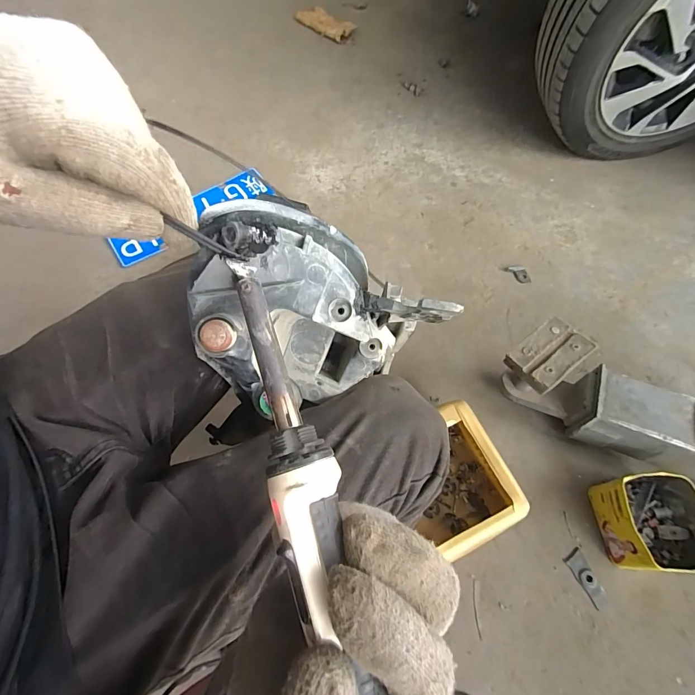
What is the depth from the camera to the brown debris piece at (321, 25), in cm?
142.5
